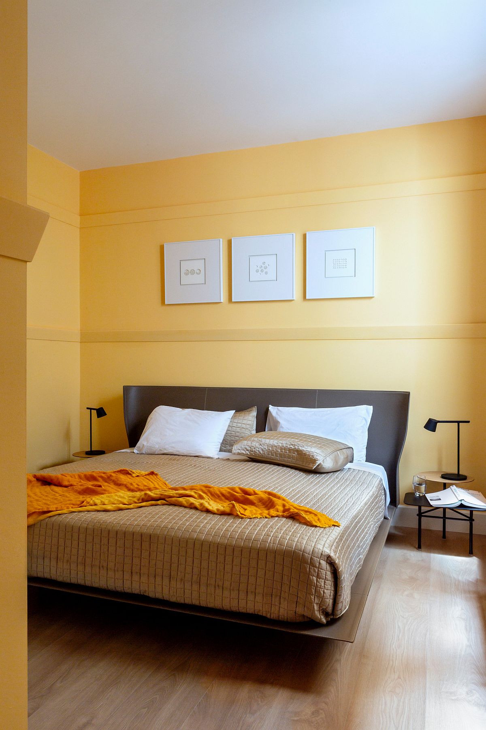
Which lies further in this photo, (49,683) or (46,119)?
(46,119)

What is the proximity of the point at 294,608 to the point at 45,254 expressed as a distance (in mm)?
3621

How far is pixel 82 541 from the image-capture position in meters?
2.32

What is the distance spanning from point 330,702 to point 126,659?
812 mm

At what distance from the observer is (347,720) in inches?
70.2

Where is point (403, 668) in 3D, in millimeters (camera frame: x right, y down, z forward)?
(630, 1192, 2098)

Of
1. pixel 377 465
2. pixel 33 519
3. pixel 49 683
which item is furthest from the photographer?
pixel 377 465

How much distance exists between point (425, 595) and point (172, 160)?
3.82 meters

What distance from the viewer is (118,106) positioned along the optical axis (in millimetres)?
3680

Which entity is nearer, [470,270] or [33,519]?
[33,519]

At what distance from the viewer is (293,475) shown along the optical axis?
312 centimetres

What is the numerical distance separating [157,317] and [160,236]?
2.32 ft

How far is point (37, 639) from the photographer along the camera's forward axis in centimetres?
228

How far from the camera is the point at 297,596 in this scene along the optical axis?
6.45 ft

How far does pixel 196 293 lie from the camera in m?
4.52

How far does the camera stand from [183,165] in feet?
15.0

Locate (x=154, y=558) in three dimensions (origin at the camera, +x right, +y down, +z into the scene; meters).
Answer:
(-0.36, 0.79, 2.19)

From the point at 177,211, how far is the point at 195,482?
2.59m

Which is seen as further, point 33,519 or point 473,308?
point 473,308

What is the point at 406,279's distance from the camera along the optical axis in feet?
13.0

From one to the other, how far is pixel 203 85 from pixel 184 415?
2278 millimetres

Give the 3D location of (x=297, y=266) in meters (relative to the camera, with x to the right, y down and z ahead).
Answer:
(0.43, -0.79, 4.24)

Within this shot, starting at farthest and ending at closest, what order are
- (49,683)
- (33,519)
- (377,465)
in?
(377,465), (33,519), (49,683)
